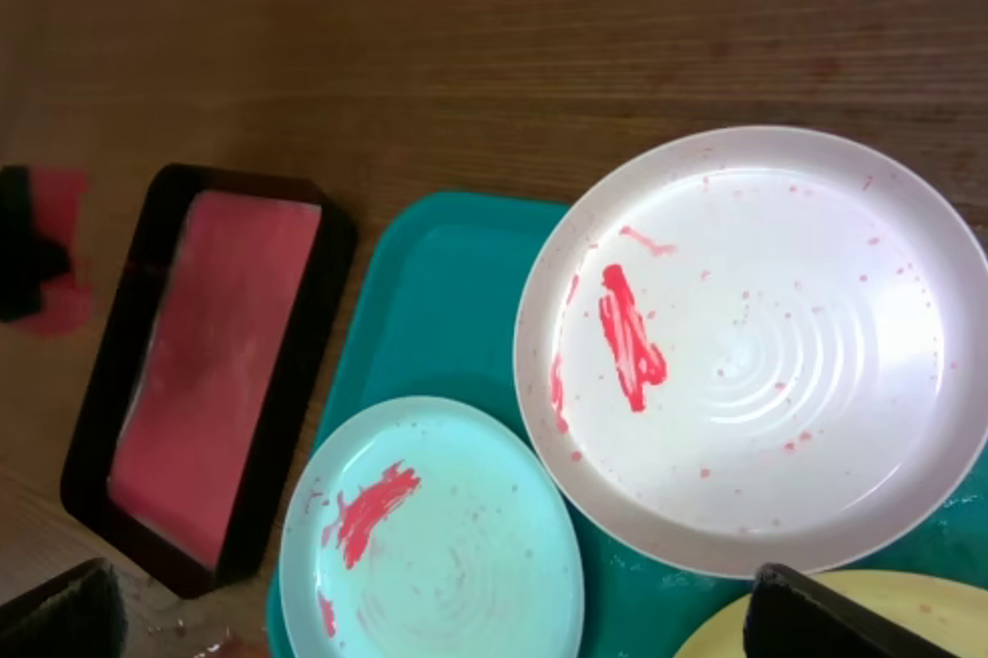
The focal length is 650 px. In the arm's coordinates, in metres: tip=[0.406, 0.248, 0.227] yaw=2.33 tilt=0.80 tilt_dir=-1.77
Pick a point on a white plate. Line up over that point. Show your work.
White plate: at (784, 438)
Spot straight below the gripper: (690, 528)
Offset right in the image ≈ 0.040 m
Offset up in the image ≈ 0.038 m
Image right, in the arm's axes = (cos(yaw), sin(yaw)) = (cos(2.33), sin(2.33)) = (-0.688, 0.725)
Image up, in the arm's axes = (-sin(yaw), cos(yaw)) = (-0.725, -0.688)
Move = offset right × image right + offset up × image up = 0.040 × (-0.688, 0.725) + 0.038 × (-0.725, -0.688) = (-0.055, 0.003) m
Target = tip + move = (0.406, 0.248) + (-0.055, 0.003) = (0.351, 0.251) m
Length of the move = √((-0.055)² + 0.003²) = 0.055 m
Lined up before the move (within 0.02 m)? 0.055 ≥ 0.02, so no
